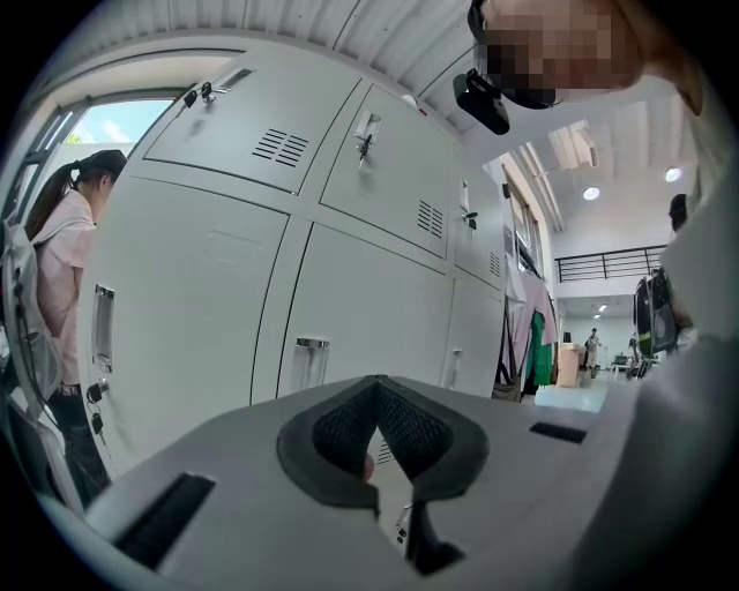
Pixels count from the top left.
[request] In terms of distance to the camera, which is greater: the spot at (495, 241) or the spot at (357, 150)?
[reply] the spot at (495, 241)
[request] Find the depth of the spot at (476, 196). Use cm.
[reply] 43.5 centimetres
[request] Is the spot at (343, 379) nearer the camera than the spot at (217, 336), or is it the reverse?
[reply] the spot at (217, 336)
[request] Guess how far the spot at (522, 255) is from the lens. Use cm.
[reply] 286.3 centimetres
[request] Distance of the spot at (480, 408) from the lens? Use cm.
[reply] 6.6 centimetres
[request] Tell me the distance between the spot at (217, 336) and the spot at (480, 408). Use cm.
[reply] 24.2 centimetres
